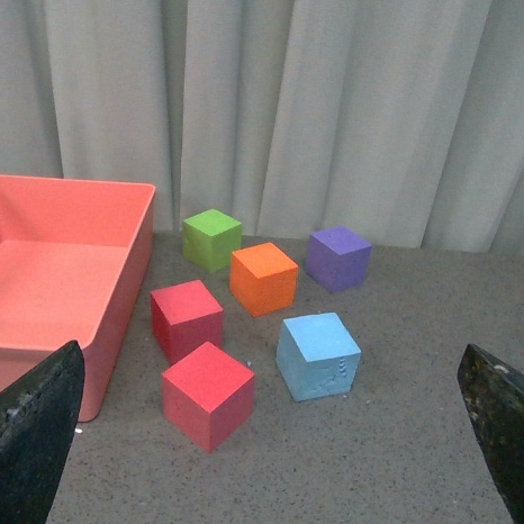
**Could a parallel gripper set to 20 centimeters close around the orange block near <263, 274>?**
Yes.

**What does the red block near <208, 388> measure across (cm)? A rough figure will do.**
Roughly 8 centimeters.

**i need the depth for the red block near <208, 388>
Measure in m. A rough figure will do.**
0.38 meters, roughly.

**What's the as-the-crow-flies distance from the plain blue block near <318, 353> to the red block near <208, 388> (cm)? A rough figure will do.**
The distance is about 11 centimeters.

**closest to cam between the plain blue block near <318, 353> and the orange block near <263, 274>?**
The plain blue block is nearer.

